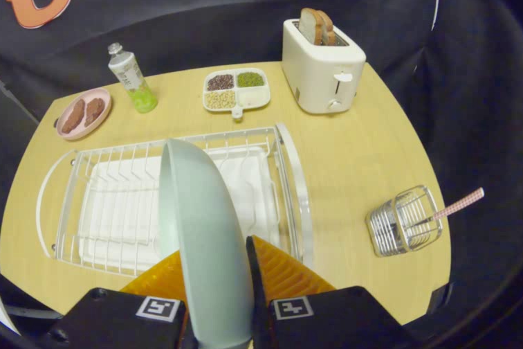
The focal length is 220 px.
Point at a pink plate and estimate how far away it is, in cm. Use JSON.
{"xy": [84, 114], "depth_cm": 57.4}
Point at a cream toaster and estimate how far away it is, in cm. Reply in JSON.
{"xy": [322, 70], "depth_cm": 36.5}
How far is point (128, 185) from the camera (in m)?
0.412
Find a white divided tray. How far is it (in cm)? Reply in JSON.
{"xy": [236, 89], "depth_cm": 55.6}
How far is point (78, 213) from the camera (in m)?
0.381
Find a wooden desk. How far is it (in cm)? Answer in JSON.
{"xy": [349, 161], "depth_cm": 39.9}
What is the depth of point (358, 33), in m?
0.575
